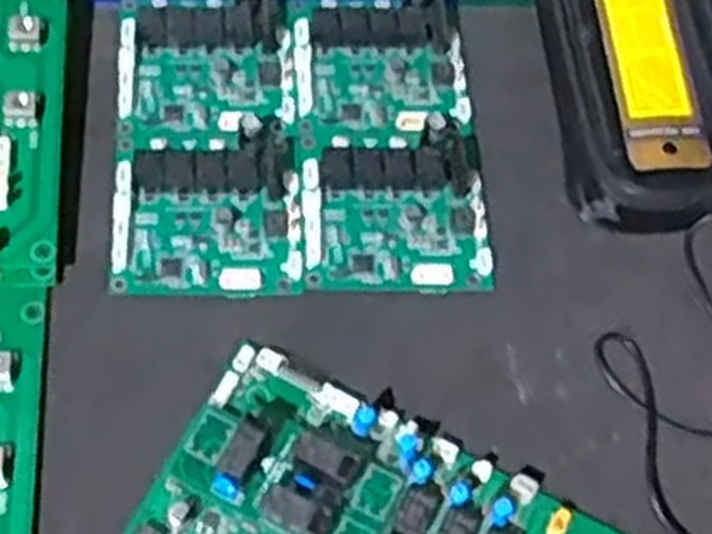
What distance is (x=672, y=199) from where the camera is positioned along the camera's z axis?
1.794ft

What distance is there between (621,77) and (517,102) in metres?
0.062

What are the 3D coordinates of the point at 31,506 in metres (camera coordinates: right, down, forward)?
(-0.142, 0.105, 0.483)

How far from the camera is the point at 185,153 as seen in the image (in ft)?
1.836

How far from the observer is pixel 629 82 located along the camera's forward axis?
56.5 cm

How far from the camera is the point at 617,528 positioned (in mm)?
503

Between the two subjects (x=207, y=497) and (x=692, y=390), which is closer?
(x=207, y=497)

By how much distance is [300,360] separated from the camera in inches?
20.71

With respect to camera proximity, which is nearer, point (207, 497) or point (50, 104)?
point (207, 497)

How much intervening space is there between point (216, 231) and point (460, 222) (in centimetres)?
12.3

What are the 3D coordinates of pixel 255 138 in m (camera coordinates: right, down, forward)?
(-0.051, -0.065, 0.553)

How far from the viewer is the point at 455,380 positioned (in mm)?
529

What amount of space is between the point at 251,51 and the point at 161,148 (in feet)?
0.254

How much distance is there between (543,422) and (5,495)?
0.245 meters

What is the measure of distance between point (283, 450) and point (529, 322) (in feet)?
0.456

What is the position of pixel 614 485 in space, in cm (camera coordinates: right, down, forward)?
(11.6, 9.9, 51.0)

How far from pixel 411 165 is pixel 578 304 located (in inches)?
4.27

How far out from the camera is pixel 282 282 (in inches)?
21.30

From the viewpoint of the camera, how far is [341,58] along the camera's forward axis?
598 millimetres

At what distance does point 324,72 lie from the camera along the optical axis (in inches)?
23.43
